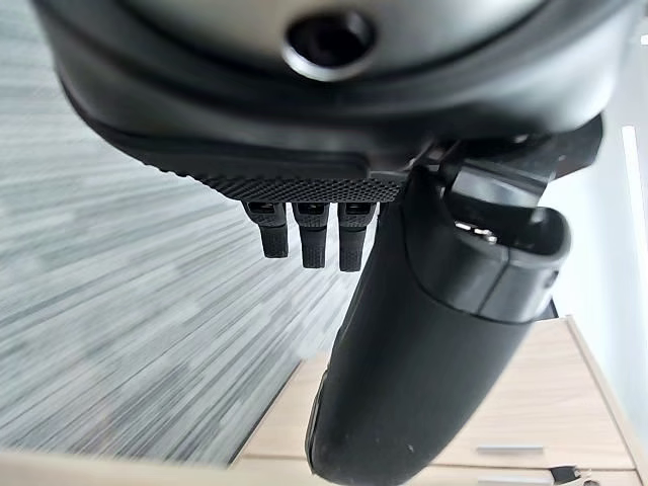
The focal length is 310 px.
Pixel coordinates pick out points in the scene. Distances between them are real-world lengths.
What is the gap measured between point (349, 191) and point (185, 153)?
44 mm

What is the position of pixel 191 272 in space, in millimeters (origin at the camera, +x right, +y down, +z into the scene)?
(-423, 52, 887)

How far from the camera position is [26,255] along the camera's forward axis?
58.2 centimetres

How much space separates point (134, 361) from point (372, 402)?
0.81 meters

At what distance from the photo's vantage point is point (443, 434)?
7.4 cm

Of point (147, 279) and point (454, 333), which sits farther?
point (147, 279)

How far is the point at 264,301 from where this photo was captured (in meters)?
1.11

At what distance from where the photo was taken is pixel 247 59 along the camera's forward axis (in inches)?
1.69

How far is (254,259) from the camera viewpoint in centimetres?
112.5

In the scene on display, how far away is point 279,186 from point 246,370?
3.214 ft

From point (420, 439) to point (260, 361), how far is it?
101.8cm

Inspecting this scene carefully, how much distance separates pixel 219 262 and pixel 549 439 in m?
0.92

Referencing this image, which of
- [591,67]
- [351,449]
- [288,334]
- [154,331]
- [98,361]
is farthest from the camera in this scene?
[288,334]

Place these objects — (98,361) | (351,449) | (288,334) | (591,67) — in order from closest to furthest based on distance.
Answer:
(591,67) < (351,449) < (98,361) < (288,334)

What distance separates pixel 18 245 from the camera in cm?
57.6

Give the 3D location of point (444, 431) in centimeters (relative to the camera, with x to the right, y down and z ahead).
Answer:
(2.5, 4.2, 7.3)

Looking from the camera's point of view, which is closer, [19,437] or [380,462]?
[380,462]

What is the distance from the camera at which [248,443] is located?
33.16 inches

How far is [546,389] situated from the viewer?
59.7cm

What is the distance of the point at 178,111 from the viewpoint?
49 mm

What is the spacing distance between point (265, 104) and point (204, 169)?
23 mm

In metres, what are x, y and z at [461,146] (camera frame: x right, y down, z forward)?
(0.023, -0.020, 0.057)

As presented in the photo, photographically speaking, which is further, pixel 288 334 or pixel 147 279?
pixel 288 334
